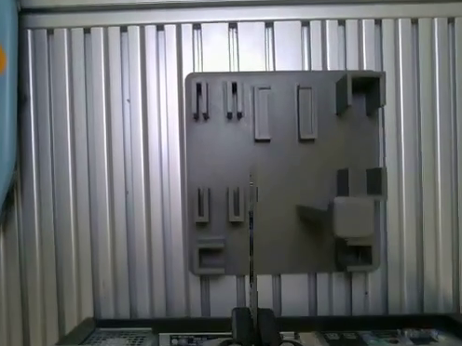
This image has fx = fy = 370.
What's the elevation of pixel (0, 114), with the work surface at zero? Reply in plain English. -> Measured up from the work surface, pixel (0, 114) is at 3.5 cm.
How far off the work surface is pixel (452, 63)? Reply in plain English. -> Relative to the work surface, the height of pixel (452, 63) is 0.0 cm.
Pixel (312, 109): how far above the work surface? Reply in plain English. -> Measured up from the work surface, pixel (312, 109) is at 1.8 cm.
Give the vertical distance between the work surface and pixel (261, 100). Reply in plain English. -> Relative to the work surface, the height of pixel (261, 100) is 1.7 cm.
